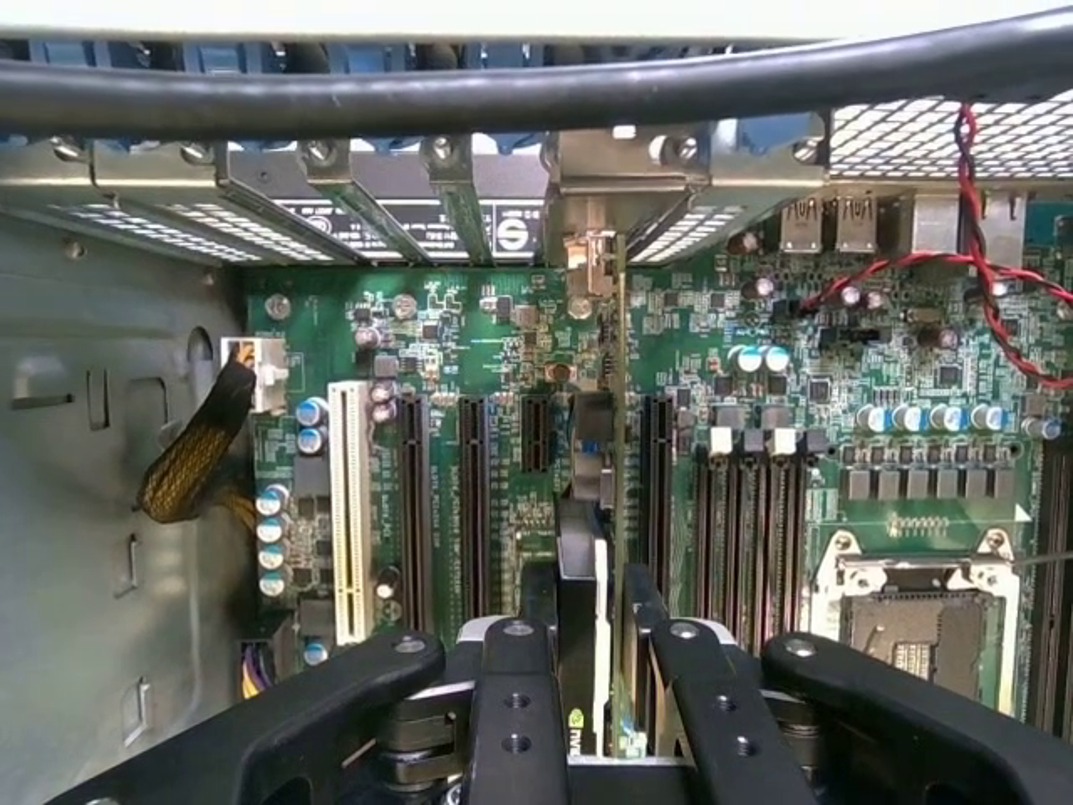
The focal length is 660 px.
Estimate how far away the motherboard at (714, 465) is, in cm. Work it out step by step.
Real span ≈ 27.6 cm
Edge pixels: (254, 438), (1044, 485)
Span in pixels = √((1044 − 254)² + (485 − 438)²) = 791 px
Distance = focal length × real span ÷ span in pixels = 660 × 27.6 ÷ 791 = 23.0 cm
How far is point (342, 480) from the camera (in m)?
0.21
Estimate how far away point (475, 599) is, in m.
0.23
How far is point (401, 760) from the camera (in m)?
0.09
